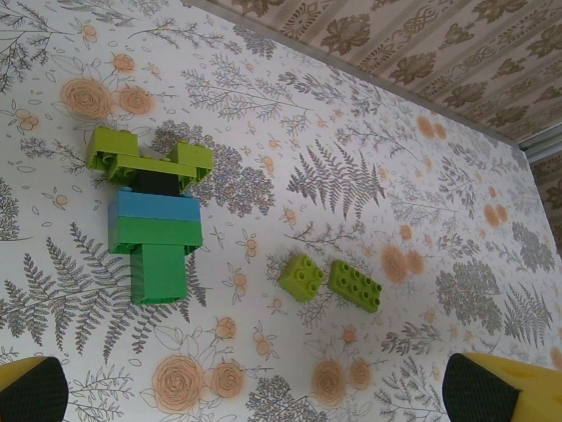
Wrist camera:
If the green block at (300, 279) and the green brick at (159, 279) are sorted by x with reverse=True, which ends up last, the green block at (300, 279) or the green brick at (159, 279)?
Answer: the green brick
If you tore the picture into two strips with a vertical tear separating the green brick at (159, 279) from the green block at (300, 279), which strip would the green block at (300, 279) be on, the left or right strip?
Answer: right
